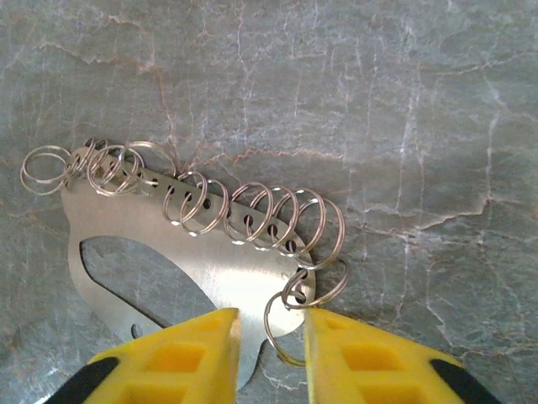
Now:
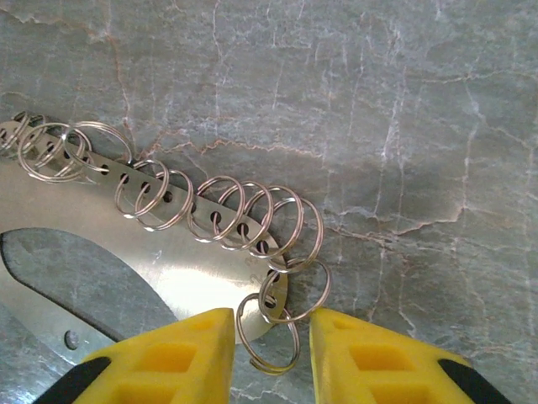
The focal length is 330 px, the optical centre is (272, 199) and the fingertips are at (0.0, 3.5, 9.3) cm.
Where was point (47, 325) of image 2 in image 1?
[118, 319]
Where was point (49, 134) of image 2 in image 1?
[111, 155]
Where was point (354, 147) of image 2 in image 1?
[373, 146]
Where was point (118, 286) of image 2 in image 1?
[171, 285]
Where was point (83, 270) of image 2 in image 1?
[143, 271]
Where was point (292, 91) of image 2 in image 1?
[311, 97]
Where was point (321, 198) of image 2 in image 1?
[344, 197]
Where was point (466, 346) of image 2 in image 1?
[500, 342]
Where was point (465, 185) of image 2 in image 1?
[489, 176]
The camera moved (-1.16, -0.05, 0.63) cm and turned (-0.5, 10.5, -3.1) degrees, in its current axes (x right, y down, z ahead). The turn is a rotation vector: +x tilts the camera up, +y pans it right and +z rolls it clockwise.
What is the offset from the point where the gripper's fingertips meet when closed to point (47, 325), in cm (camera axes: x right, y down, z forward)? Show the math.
Same point in image 1: (118, 319)
Lens distortion: small
Corrected for the turn = (118, 319) rotated by (0.5, -10.5, 3.1) degrees = (30, 318)
Parallax in x = 30 - 47 = -17 px
Pixels from centre = 30 - 272 = -242 px
Depth = (focal length * move right - pixels from centre * move ahead) / parallax = (330 * (-1.16) - (-242) * 0.63) / (-17) = (-382.8 - (-152.46)) / (-17) = -230.34 / (-17) = 13.5 cm
Right of the camera ~ -9.3 cm
Down from the camera ~ 5.3 cm
Offset = (right, down, depth) - fingertips = (-9.3, 5.3, 13.5) - (0.0, 3.5, 9.3) = (-9.3, 1.8, 4.2) cm
Between the fingers? no
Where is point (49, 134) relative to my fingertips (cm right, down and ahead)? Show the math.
Same point in image 1: (111, 155)
Lens distortion: small
Corrected for the turn = (111, 155) rotated by (0.5, -10.5, 3.1) degrees = (31, 135)
Parallax in x = 31 - 49 = -18 px
Pixels from centre = 31 - 272 = -241 px
Depth = (focal length * move right - pixels from centre * move ahead) / parallax = (330 * (-1.16) - (-241) * 0.63) / (-18) = (-382.8 - (-151.83)) / (-18) = -230.97 / (-18) = 12.8 cm
Right of the camera ~ -8.8 cm
Down from the camera ~ -2.6 cm
Offset = (right, down, depth) - fingertips = (-8.8, -2.6, 12.8) - (0.0, 3.5, 9.3) = (-8.8, -6.1, 3.5) cm
Between the fingers? no
